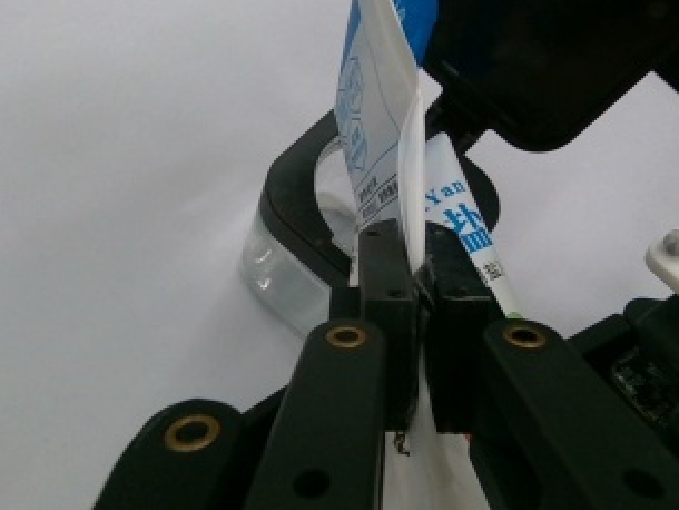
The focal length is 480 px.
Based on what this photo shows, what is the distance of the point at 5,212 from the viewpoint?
207 mm

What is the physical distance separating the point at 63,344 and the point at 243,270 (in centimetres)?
7.7

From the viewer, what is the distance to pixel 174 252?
0.728ft

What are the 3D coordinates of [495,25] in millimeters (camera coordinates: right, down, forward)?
(53, -79, 163)

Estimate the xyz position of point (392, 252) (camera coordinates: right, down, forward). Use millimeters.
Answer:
(11, 0, 97)

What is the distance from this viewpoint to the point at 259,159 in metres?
0.253

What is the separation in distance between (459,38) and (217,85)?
0.143 meters

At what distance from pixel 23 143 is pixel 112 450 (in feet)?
0.461

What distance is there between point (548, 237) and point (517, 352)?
248mm

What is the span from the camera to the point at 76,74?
0.241m

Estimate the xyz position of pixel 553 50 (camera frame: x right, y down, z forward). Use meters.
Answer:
(0.071, -0.068, 0.158)

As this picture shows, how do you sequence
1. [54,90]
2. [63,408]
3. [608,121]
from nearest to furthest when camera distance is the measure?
[63,408] → [54,90] → [608,121]

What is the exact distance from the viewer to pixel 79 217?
215mm

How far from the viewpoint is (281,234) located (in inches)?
6.23

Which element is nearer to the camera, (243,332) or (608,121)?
(243,332)

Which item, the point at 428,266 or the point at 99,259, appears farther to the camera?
the point at 99,259

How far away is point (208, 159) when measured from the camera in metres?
0.245

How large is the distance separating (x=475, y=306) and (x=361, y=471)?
0.039 m

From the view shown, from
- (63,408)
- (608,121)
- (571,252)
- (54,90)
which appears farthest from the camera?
(608,121)

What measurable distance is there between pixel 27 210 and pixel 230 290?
3.61 inches

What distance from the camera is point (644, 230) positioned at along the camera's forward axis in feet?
1.056

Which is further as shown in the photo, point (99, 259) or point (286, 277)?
point (99, 259)

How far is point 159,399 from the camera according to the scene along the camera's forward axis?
0.649 ft
